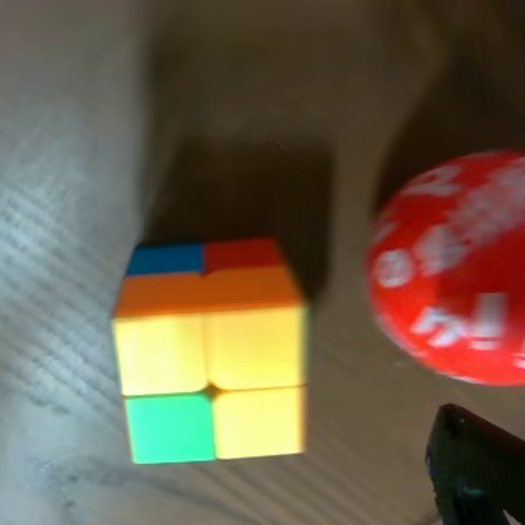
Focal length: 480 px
I want a half-size crop that includes the block at (x=169, y=420). Which half do I discard, left or right?
right
Shifting the multicolour cube at (x=212, y=308) which way, right or left in the camera view, would widen the horizontal gap between it and the red numbered ball?
left
Which side of the red numbered ball needs a block so the multicolour cube at (x=212, y=308) can't slide sideways into it, left or right, from the camera's view?
left
